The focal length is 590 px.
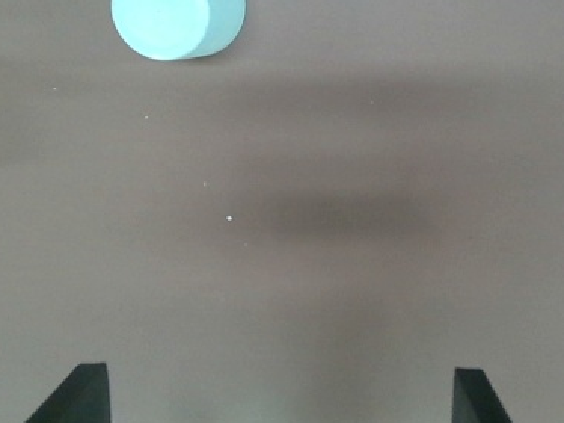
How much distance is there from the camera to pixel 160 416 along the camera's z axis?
559mm

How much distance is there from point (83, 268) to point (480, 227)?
327mm

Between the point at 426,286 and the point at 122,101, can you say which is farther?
the point at 426,286

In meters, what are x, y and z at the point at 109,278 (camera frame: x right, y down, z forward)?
(-0.143, 0.055, 0.503)

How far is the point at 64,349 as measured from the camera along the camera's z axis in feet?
1.760

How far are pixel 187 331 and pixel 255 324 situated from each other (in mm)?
60

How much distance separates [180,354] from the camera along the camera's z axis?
0.529 meters

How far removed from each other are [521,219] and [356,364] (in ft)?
0.623

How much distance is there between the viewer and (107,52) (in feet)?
1.395

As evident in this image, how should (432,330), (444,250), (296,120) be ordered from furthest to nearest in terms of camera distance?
(432,330) → (444,250) → (296,120)

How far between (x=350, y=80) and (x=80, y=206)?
9.29 inches

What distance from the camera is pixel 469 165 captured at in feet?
1.433

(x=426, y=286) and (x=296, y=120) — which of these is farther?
(x=426, y=286)

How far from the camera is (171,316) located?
51.4 cm

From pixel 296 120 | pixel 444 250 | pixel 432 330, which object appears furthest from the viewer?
pixel 432 330

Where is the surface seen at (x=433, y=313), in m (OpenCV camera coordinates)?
(0.128, 0.086, 0.492)

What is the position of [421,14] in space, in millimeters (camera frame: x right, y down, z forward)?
(98, -138, 395)

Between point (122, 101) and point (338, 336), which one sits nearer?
point (122, 101)

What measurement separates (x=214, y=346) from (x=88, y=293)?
0.381ft

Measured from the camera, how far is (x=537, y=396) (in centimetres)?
51.9

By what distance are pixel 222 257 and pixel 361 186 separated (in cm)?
12.8

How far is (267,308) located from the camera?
1.651ft

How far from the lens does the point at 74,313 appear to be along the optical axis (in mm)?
520
